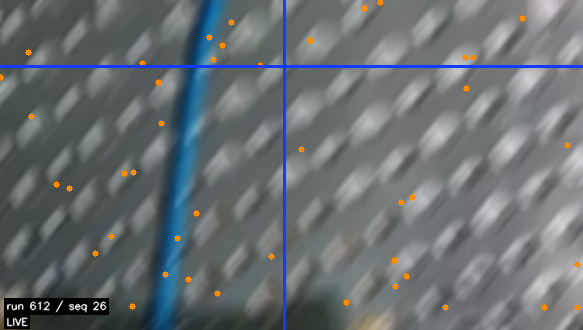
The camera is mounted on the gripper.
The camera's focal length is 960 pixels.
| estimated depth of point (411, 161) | 29.3 cm |
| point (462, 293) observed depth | 30.0 cm |
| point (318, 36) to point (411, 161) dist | 4.6 cm |
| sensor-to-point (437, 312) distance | 30.2 cm |
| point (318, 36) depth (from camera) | 28.6 cm |
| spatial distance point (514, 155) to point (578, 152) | 1.7 cm |
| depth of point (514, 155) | 29.2 cm |
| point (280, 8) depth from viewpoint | 28.4 cm |
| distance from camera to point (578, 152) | 29.1 cm |
